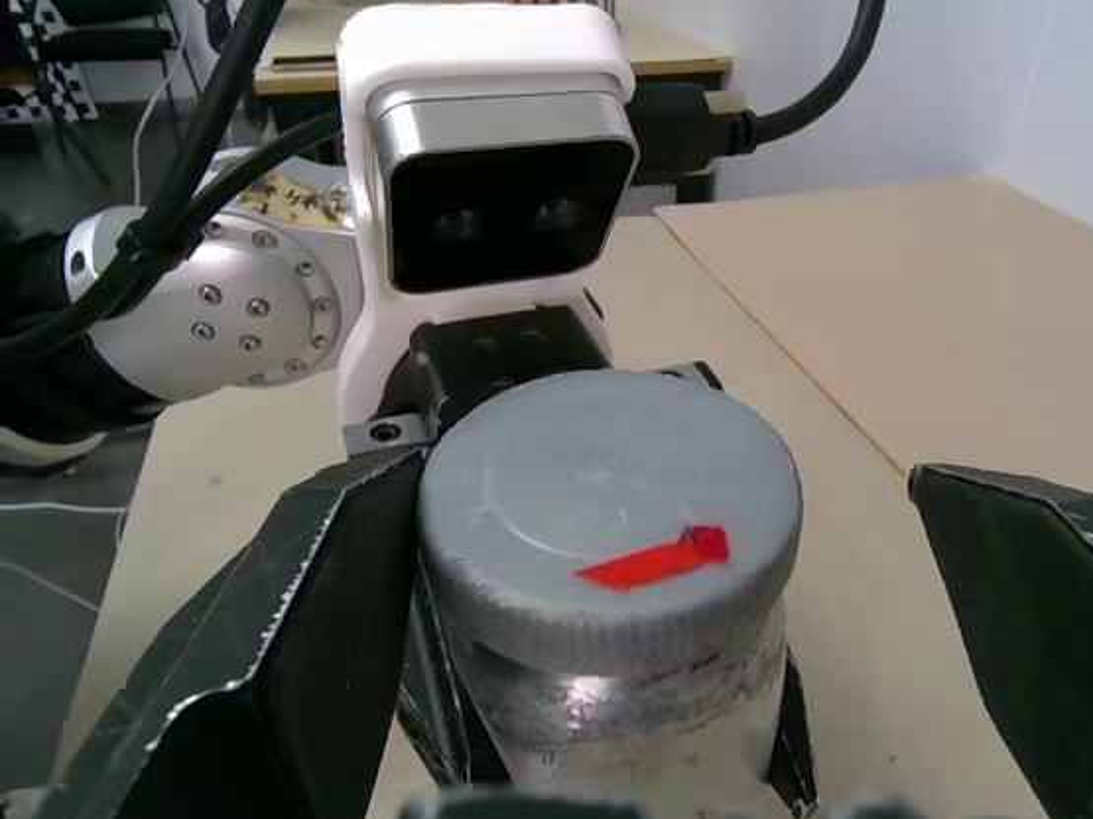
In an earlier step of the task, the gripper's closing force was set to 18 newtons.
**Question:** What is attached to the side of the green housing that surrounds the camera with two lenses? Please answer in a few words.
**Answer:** A black cable; the housing is white

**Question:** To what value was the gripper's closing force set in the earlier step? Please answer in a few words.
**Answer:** 18 newtons

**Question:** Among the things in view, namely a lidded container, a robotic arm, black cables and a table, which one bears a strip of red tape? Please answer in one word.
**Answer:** Container

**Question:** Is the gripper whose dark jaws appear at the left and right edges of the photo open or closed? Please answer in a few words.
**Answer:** Open, with jaws apart

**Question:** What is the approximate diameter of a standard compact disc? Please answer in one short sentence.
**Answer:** A standard compact disc is approximately 12 centimetres in diameter.

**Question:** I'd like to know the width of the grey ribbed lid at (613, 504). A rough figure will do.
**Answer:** roughly 43 mm

